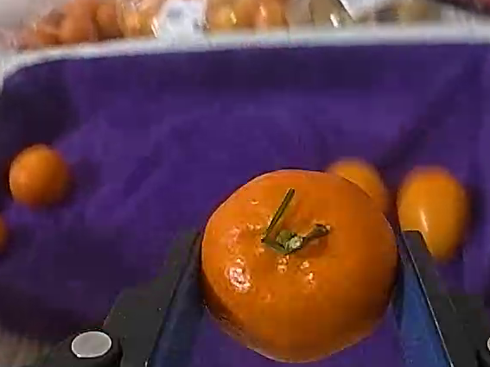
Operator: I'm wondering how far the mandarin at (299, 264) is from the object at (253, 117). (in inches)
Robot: 9.7
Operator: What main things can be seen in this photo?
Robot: Orange citrus fruits, a purple surface, gripper fingers
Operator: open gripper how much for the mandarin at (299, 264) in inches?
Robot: 1.6
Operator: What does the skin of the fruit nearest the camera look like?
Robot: It is shiny and dimpled, with bright glints of light on it.
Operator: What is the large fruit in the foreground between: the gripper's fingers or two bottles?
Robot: Fingers
